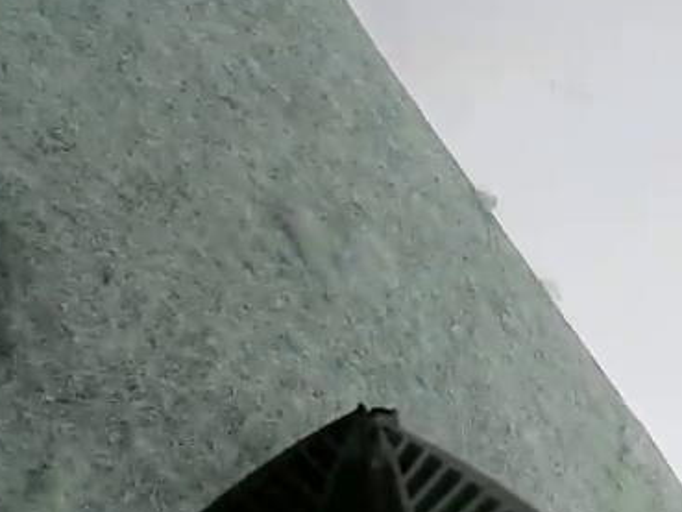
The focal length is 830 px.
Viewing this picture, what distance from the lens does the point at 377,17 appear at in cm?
45.9

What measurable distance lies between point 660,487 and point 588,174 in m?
0.179

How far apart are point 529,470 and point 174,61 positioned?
8.61 inches

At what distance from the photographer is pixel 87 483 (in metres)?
0.202

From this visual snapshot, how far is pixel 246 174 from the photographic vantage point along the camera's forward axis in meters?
0.311

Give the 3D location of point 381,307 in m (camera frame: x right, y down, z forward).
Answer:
(0.016, 0.021, 0.332)

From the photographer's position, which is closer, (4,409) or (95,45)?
(4,409)

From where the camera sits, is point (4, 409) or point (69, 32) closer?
point (4, 409)

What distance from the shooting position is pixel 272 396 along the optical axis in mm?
262

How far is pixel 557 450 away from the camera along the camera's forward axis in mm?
380

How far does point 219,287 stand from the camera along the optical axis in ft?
0.883

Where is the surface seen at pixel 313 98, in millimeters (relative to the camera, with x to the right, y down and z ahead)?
(-12, -68, 372)

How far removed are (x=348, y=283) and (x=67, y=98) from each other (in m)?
0.118

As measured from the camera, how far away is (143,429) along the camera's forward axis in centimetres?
22.1

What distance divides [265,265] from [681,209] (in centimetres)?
24.8

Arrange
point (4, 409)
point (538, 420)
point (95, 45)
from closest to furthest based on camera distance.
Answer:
point (4, 409), point (95, 45), point (538, 420)

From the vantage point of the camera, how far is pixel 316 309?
0.301 meters

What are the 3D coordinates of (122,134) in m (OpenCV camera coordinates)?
(-0.068, -0.038, 0.273)

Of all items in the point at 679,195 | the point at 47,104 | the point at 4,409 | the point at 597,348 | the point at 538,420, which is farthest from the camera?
the point at 597,348

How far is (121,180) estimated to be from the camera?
26.2 centimetres

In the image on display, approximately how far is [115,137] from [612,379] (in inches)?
12.81

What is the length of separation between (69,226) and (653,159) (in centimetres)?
30.4

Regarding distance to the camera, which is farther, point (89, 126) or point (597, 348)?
point (597, 348)
